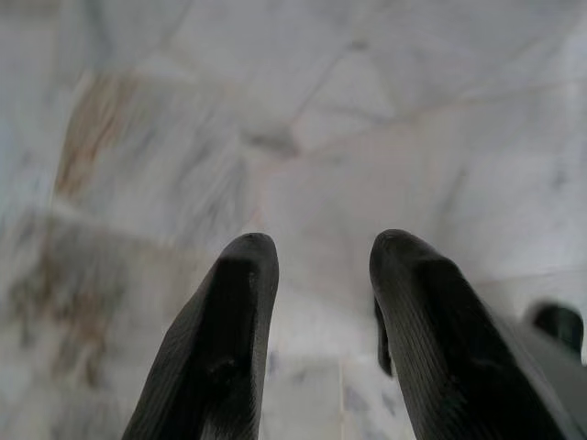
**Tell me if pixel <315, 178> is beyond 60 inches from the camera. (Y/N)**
N

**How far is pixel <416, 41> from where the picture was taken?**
29.3 inches

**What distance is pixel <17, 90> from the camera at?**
34.4 inches

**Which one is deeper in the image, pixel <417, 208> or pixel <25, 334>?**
Pixel <25, 334>

